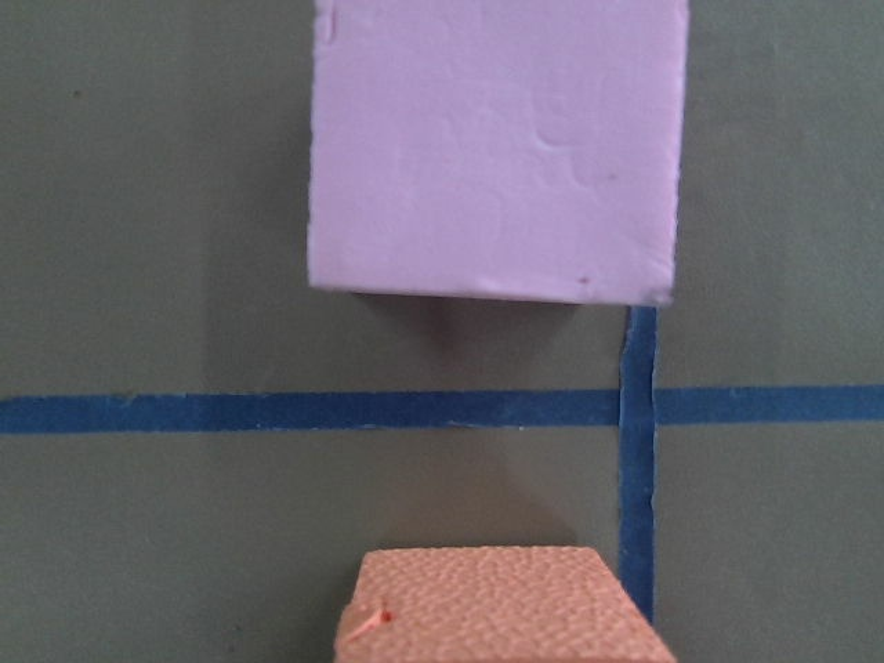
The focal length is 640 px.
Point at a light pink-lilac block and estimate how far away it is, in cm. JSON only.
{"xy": [499, 137], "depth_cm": 10.7}
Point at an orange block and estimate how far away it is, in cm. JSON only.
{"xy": [428, 604], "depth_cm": 13.0}
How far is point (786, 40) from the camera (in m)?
0.17
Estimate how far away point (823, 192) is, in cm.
17.0
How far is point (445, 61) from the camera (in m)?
0.10
